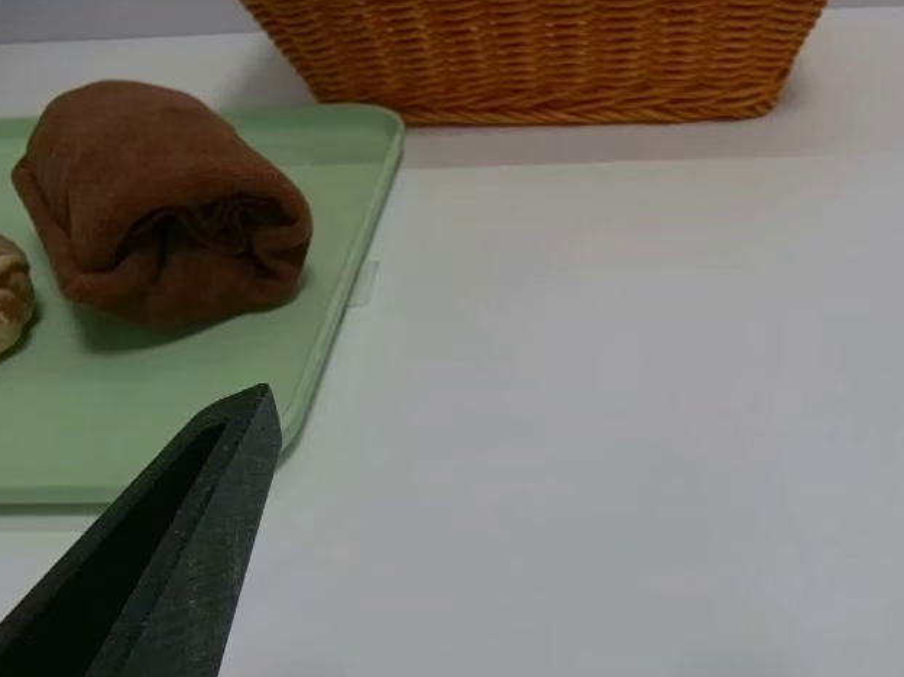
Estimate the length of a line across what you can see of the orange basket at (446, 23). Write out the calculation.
Actual size ≈ 24.3 cm
Edges: (262, 26), (812, 26)
Apparent size = 812 - 262 = 550 px
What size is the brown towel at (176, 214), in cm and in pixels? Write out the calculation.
Actual size ≈ 11.3 cm
Edges: (21, 159), (304, 259)
Apparent size = √((304 - 21)² + (259 - 159)²) = 300 px
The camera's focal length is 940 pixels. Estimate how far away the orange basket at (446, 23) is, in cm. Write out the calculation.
Distance = focal length × actual size / apparent size = 940 × 24.3 / 550 = 41.5 cm
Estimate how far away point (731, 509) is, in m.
0.26
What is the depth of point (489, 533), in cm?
25.7
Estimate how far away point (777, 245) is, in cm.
36.4
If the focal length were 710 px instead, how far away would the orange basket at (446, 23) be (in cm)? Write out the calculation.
Distance = focal length × actual size / apparent size = 710 × 24.3 / 550 = 31.4 cm
